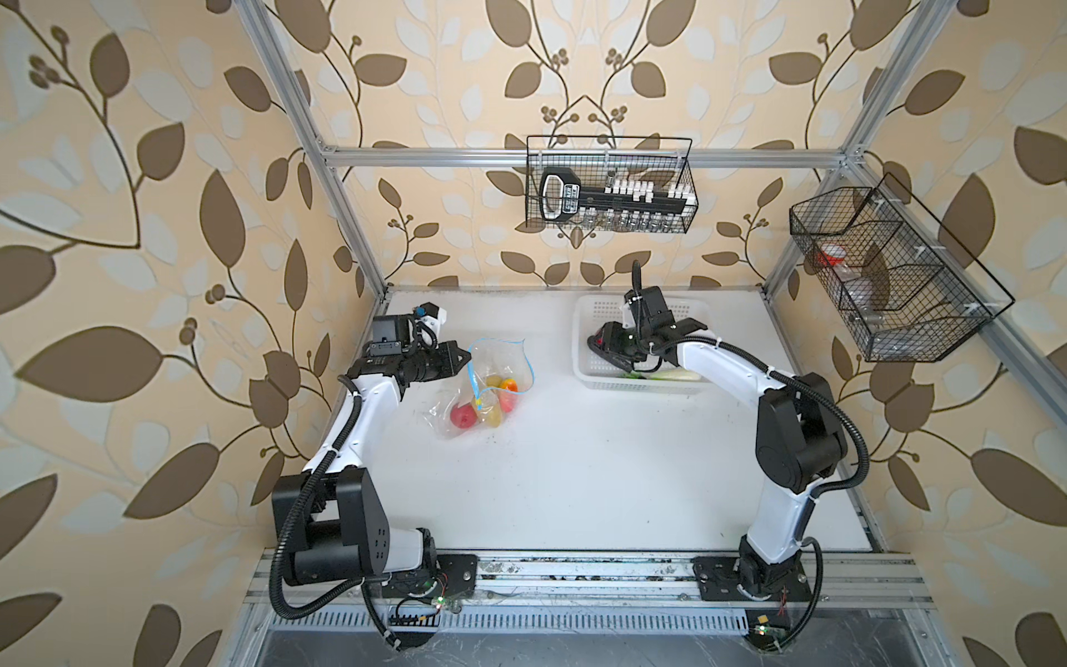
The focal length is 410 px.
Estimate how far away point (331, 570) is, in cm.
42.7
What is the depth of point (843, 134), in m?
0.903
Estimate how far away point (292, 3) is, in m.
0.737
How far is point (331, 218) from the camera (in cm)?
103.0
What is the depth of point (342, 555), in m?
0.429
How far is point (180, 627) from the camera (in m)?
0.613
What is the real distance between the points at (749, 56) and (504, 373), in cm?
82.8
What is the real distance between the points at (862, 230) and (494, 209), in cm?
82.3
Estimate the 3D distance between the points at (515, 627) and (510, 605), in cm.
3.4
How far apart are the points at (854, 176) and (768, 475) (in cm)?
75.7
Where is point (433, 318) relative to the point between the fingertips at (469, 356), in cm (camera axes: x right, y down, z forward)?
-5.3, -7.7, -7.8
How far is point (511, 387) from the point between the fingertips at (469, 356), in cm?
13.9
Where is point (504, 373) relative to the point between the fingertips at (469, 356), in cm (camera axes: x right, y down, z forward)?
6.0, 5.0, 13.3
